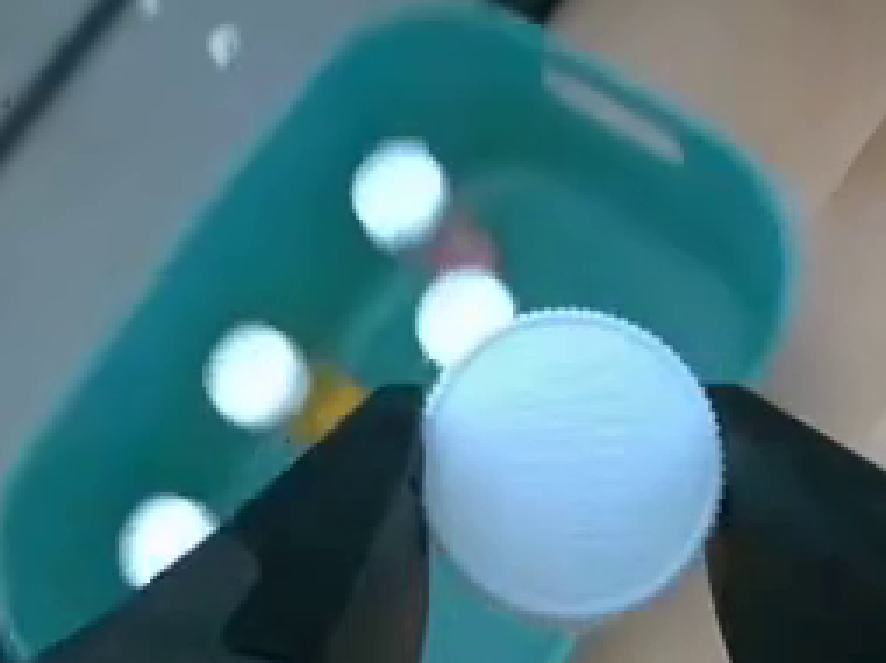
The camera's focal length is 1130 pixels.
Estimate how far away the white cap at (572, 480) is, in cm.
9.5
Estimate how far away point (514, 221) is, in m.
0.361
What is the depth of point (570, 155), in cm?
33.7
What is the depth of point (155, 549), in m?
0.293
